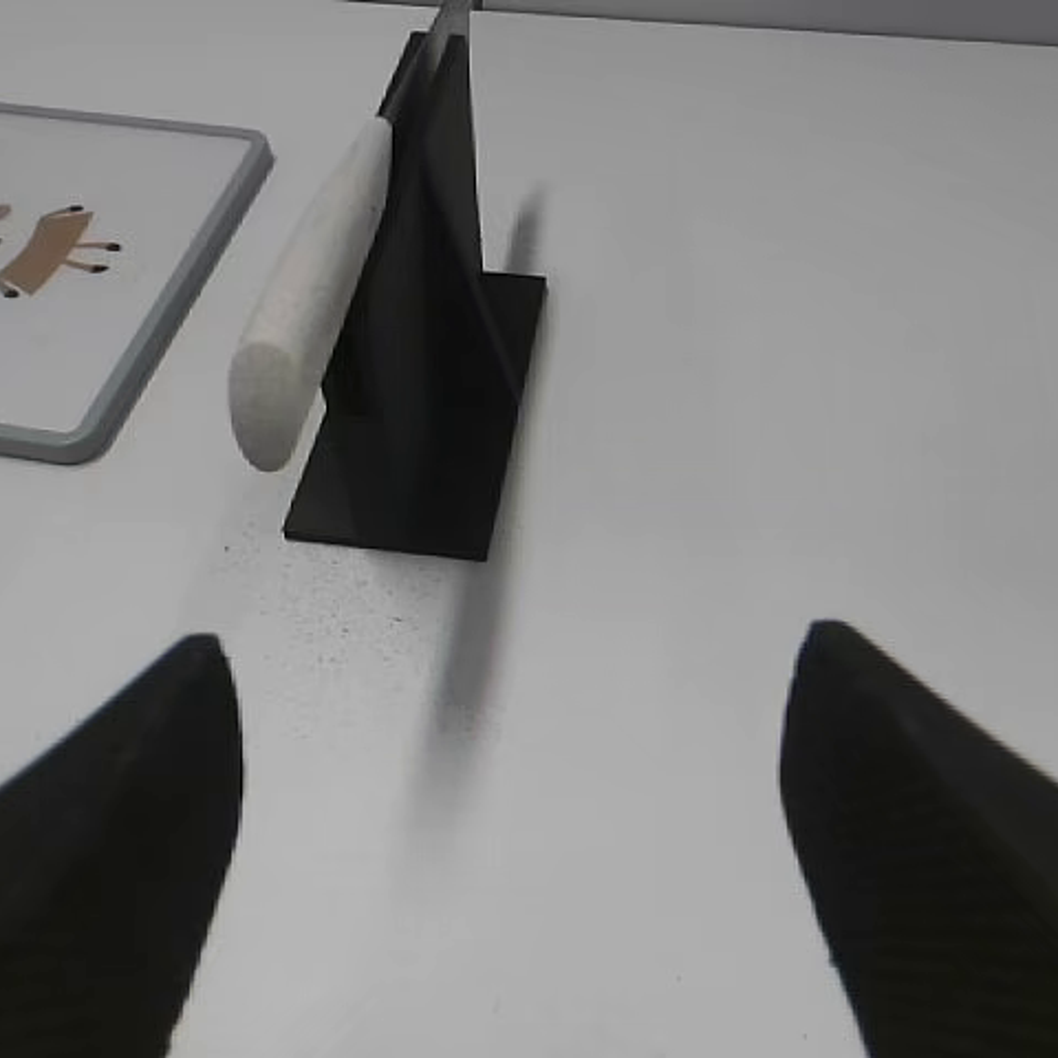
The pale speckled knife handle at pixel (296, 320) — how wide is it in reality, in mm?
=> 21 mm, roughly.
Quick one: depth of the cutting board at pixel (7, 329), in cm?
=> Its depth is about 47.3 cm.
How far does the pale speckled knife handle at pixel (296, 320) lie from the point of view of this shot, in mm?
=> 264 mm, roughly.
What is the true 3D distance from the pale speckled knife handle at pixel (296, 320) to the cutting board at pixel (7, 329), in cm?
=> The distance is about 27.1 cm.
